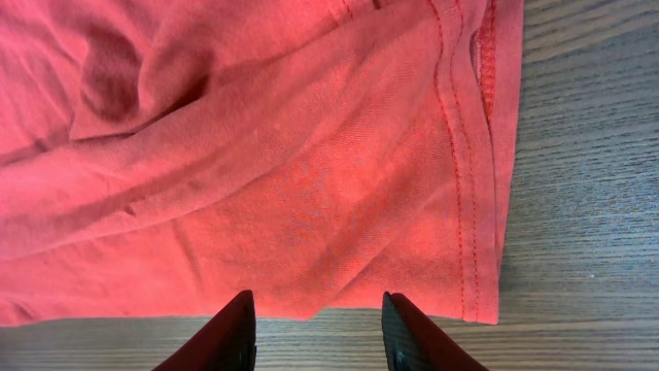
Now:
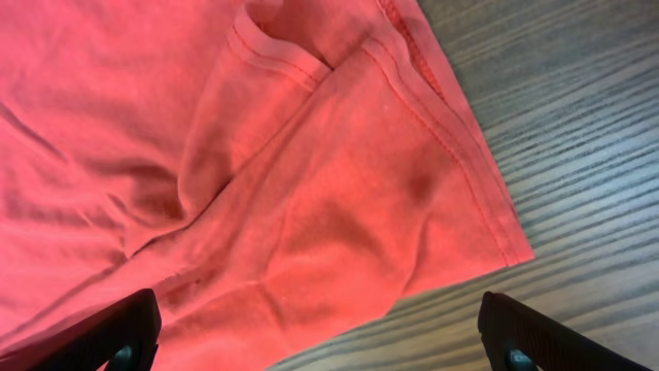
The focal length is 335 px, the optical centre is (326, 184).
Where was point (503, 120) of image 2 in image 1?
[635, 318]
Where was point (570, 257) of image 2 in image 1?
out of view
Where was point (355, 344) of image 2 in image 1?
out of view
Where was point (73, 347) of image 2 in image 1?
on the gripper
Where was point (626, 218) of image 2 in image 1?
out of view
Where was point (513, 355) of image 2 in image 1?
on the gripper
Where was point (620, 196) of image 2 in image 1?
out of view
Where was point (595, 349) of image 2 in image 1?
on the gripper
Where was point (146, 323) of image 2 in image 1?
on the gripper
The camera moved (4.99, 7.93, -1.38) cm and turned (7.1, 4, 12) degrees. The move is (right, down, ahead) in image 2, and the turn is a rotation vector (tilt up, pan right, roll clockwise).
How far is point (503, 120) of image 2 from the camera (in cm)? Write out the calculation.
Match in image 1: (635, 318)
Lens distortion: small
With the camera's turn undone = (635, 318) rotated by (-7.1, -4, -12) degrees = (631, 293)
Disparity in y = 293 - 120 = 173 px
Pixels from centre = 293 - 184 = 109 px
Depth = (focal length × move down - pixels from centre × move ahead) / disparity = (335 × 7.93 - 109 × (-1.38)) / 173 = (2656.55 - (-150.42)) / 173 = 2806.97 / 173 = 16.2 cm
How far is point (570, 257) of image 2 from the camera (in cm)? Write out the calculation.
Match in image 1: out of view, so can't triangulate
Depth by eye ≈ 18.4 cm
